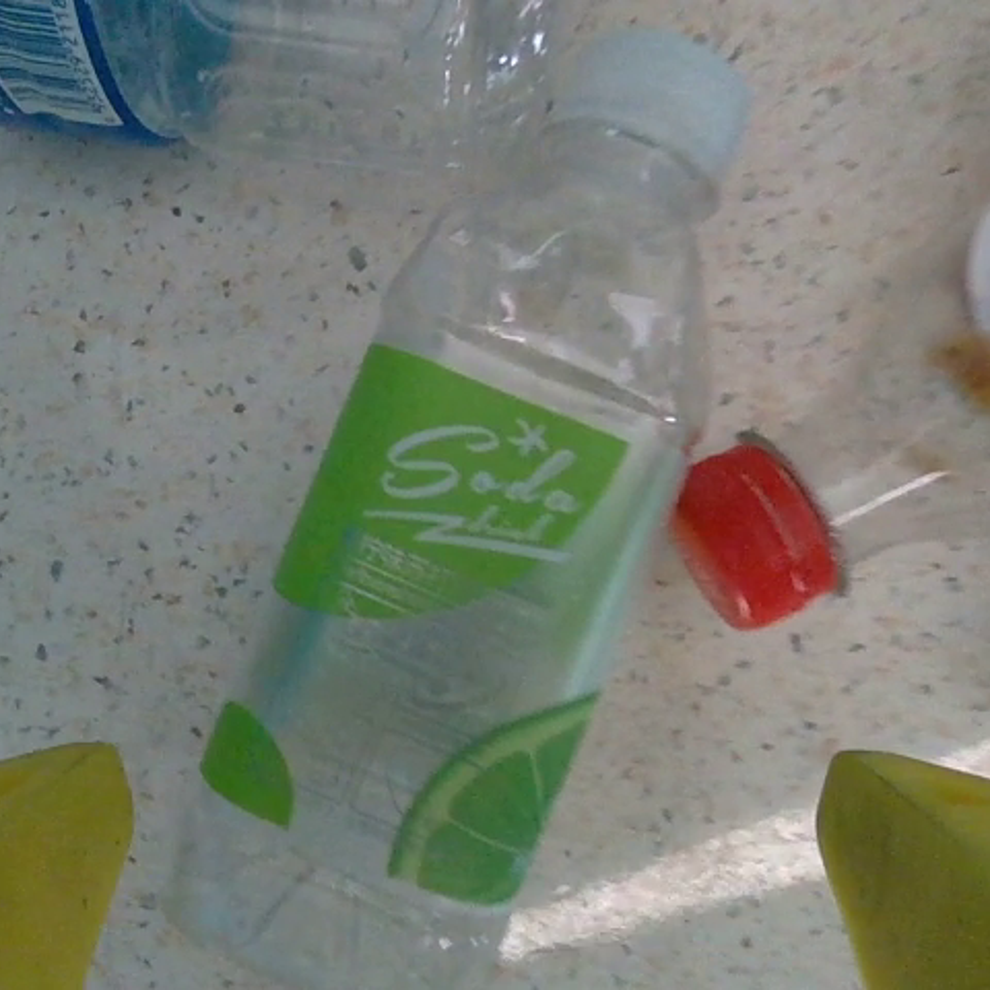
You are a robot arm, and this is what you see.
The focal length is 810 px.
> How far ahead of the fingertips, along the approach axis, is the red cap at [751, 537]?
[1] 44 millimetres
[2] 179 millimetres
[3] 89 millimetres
1
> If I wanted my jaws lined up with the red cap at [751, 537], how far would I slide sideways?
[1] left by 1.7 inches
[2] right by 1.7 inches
2
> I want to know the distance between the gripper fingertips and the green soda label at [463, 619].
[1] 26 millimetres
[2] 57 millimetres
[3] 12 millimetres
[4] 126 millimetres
1
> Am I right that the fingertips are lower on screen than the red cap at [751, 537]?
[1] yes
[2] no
1
